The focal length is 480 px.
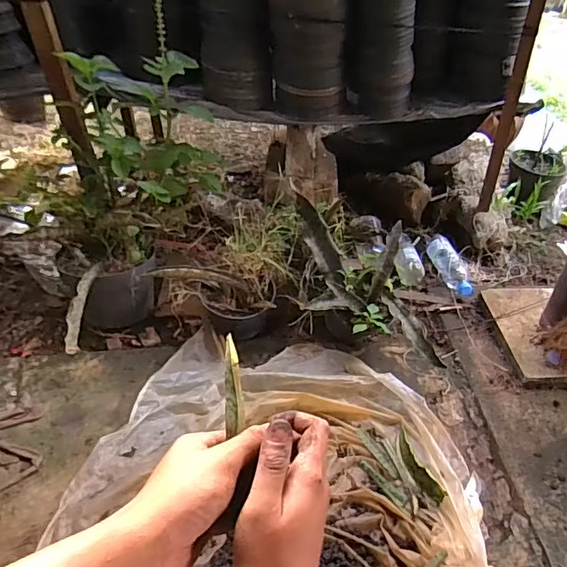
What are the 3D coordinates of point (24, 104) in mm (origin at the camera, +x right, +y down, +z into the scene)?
(-841, -592, 1872)

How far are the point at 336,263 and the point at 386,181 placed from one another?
71.3cm

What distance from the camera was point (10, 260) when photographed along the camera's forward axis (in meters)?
1.264

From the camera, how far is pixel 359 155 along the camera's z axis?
5.164 feet

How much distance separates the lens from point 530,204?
147.1cm

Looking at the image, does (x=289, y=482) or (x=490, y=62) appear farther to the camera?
(x=490, y=62)

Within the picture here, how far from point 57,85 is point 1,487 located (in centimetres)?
80.1

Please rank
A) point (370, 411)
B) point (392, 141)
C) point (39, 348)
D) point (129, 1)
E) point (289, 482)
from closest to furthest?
point (289, 482) → point (370, 411) → point (39, 348) → point (129, 1) → point (392, 141)

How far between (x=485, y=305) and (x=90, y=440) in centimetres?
88.2

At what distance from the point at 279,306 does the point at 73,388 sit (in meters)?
0.413

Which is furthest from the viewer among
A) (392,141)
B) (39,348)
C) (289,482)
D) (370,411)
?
(392,141)

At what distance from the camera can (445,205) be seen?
57.00 inches

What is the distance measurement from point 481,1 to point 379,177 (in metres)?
0.570

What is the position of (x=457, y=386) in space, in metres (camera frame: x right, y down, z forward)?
(0.366, 0.217, 0.950)

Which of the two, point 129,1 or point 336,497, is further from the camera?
point 129,1

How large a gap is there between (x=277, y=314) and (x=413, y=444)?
41.5cm

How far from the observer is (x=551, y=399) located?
0.920 m

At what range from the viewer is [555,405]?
908 millimetres

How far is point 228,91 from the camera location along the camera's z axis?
4.020ft

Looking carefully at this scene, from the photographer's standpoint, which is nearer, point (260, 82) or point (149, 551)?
point (149, 551)

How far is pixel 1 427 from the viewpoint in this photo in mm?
885

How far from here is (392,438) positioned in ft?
2.786

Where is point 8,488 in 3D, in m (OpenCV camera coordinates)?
(-0.402, 0.313, 0.797)
